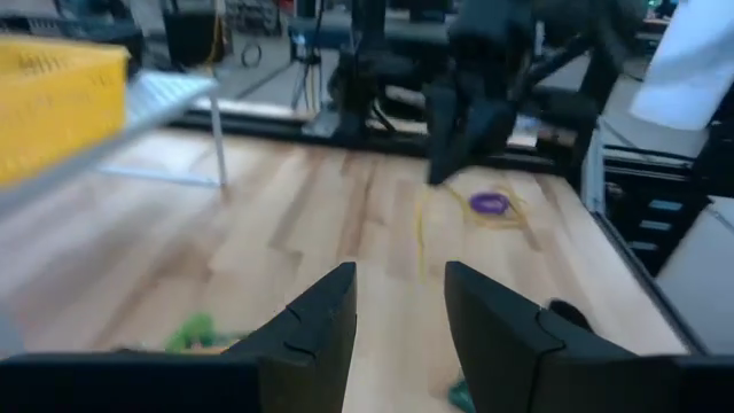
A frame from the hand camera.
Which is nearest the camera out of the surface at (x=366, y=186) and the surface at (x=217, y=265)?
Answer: the surface at (x=217, y=265)
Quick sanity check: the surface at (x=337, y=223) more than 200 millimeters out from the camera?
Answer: yes
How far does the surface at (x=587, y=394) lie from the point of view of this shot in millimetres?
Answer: approximately 49 millimeters
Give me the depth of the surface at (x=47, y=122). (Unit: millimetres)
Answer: approximately 229 millimeters
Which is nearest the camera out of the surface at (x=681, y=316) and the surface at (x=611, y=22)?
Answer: the surface at (x=611, y=22)
